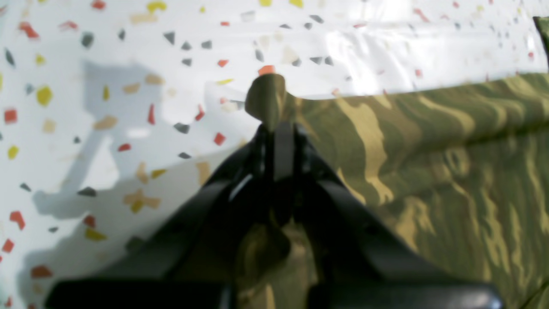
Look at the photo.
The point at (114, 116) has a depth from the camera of 0.156 metres.
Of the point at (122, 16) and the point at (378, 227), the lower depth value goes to the point at (378, 227).
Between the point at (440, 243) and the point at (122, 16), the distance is 0.300 metres.
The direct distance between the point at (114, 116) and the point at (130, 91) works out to 0.020 metres.
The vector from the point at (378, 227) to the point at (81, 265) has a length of 0.182 metres.
